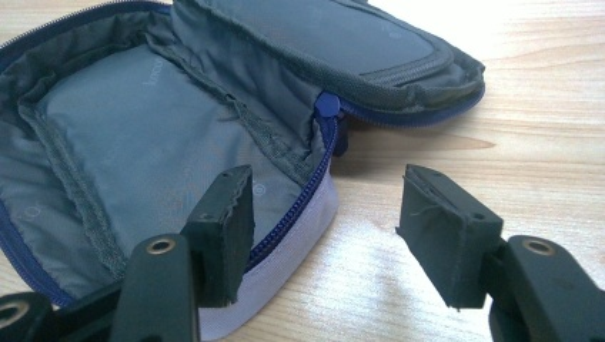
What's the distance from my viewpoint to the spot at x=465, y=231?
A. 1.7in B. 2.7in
B
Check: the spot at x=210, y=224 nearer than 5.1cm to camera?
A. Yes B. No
B
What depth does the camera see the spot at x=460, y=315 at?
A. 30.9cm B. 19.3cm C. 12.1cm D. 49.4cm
C
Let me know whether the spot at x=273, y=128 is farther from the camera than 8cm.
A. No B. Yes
B
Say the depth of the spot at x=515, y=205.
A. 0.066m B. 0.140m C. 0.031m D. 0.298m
B
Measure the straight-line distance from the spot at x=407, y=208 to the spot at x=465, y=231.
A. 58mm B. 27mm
B
